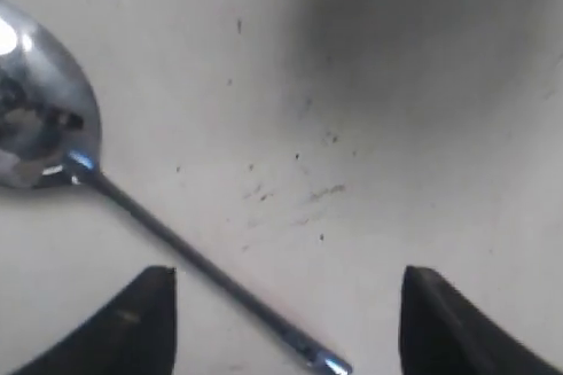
Along where the gripper points, the separation between its tips and the spoon located at <15, 124> is 3.5 cm.
To point straight at the spoon located at <15, 124>, the robot's hand shifts in its camera picture up.
To center on the spoon located at <15, 124>, the arm must translate left.
